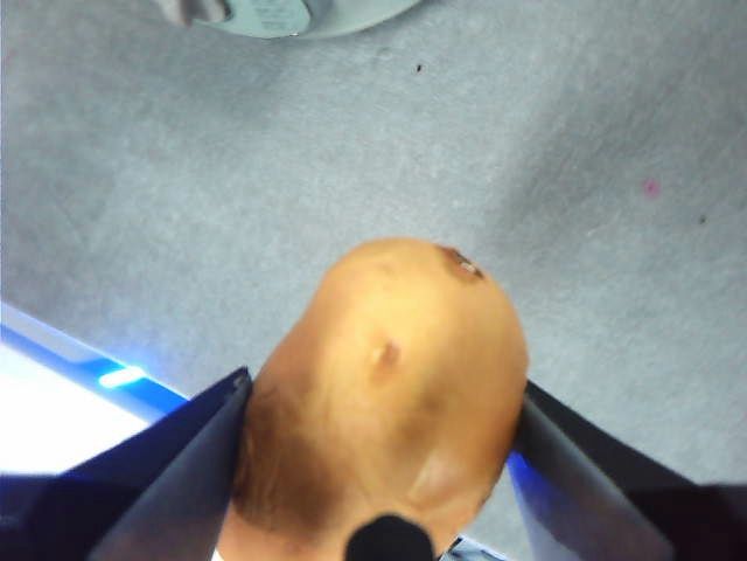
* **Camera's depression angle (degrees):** 83
